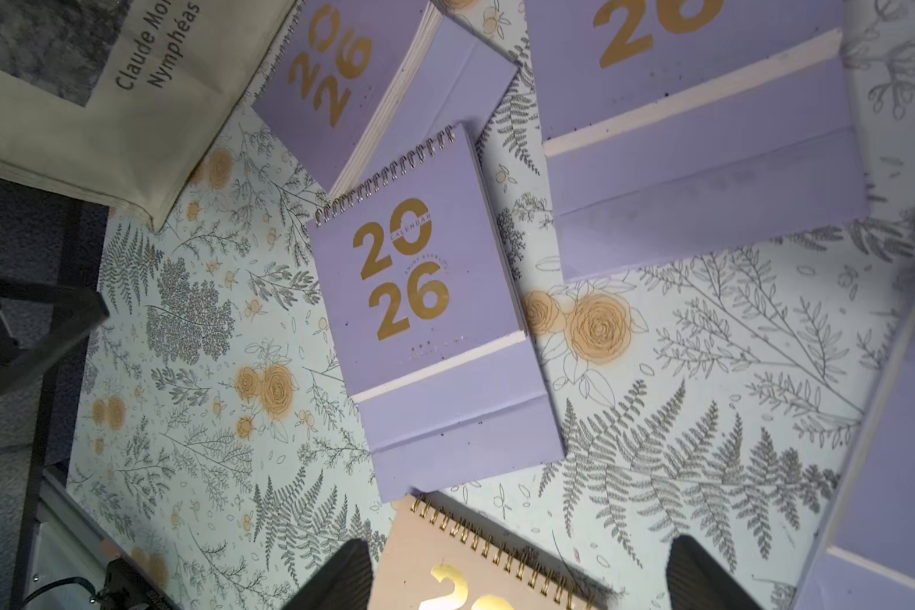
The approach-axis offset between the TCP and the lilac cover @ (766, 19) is 17.8 cm.
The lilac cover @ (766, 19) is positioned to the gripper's right.
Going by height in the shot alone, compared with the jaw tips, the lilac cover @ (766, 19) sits higher.
